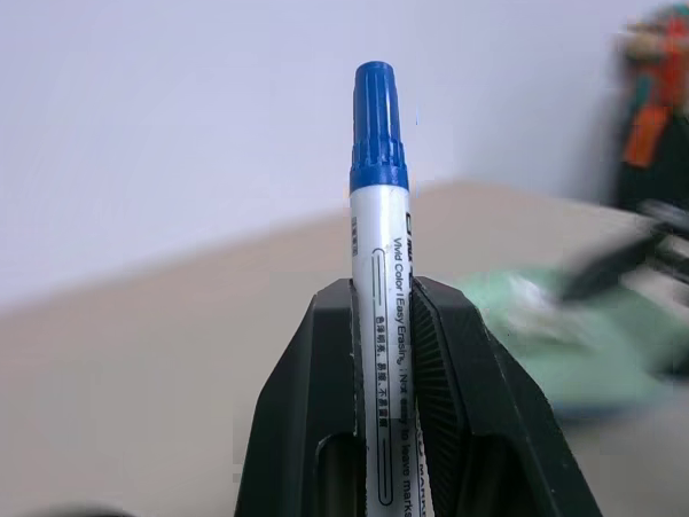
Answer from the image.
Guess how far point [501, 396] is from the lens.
6 cm.
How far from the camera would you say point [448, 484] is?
6 cm.
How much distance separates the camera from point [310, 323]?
8 cm.
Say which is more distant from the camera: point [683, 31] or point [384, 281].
Point [683, 31].
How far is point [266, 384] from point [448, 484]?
3 cm.
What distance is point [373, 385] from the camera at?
8 cm.
